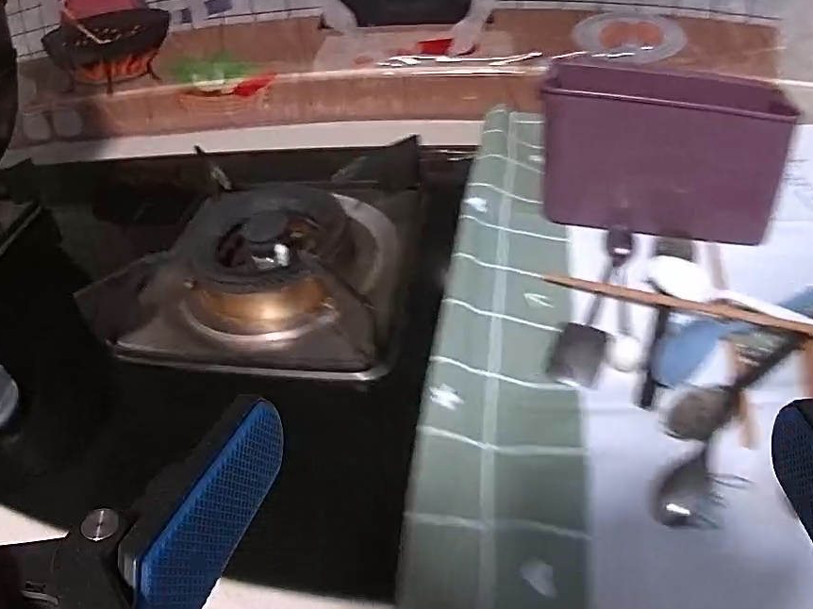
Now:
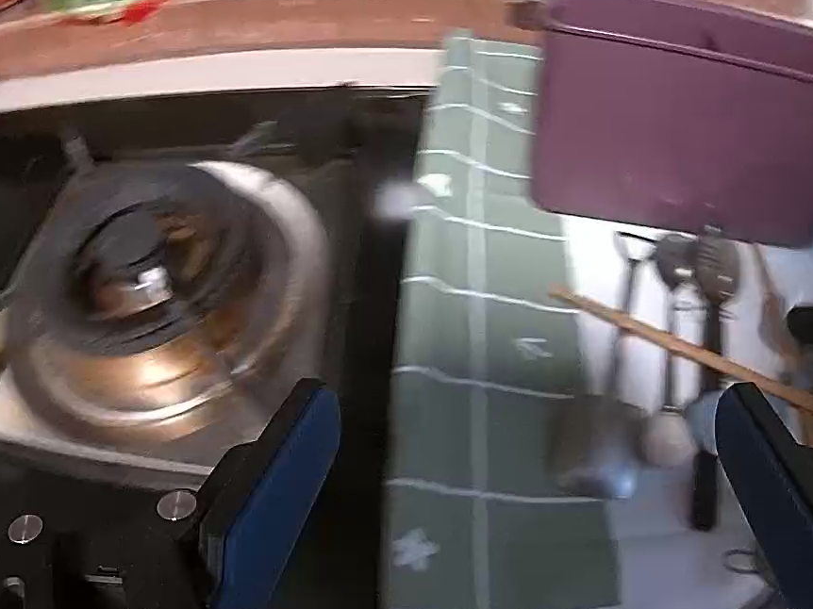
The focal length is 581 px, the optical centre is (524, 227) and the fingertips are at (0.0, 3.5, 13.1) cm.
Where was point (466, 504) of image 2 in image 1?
[483, 379]
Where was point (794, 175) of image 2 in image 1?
[735, 184]
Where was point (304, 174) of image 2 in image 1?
[383, 199]
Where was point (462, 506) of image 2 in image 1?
[480, 380]
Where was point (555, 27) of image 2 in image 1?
[548, 93]
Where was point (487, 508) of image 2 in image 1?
[497, 384]
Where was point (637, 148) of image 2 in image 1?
[618, 173]
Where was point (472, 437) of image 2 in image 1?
[491, 344]
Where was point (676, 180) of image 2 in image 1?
[648, 193]
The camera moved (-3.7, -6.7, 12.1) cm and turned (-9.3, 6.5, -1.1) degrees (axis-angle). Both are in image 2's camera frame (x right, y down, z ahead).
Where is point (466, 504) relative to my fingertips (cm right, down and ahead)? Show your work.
Same point in image 1: (483, 379)
Lens distortion: too large to triangulate
Depth ≈ 18.8 cm
Right of the camera ≈ -2.1 cm
Down from the camera ≈ 9.8 cm
Offset = (right, down, depth) − fingertips = (-2.1, 9.8, 18.8) − (0.0, 3.5, 13.1) = (-2.1, 6.3, 5.7) cm
Is that point where the fingertips would close? no
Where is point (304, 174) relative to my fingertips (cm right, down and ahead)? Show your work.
Same point in image 1: (383, 199)
Lens distortion: small
Corrected for the turn = (383, 199) rotated by (9.3, -6.5, 1.1) degrees = (308, 96)
Parallax in y = 96 − 174 = -78 px
Pixels from centre = 96 − 227 = -131 px
Depth = (focal length × move down − pixels from centre × move ahead) / parallax = (581 × (-6.7) − (-131) × 12.1) / (-78) = (-3892.7 − (-1585.1)) / (-78) = -2307.6 / (-78) = 29.6 cm
Right of the camera ≈ -11.8 cm
Down from the camera ≈ -2.8 cm
Offset = (right, down, depth) − fingertips = (-11.8, -2.8, 29.6) − (0.0, 3.5, 13.1) = (-11.8, -6.3, 16.5) cm
Is that point where the fingertips would close? no
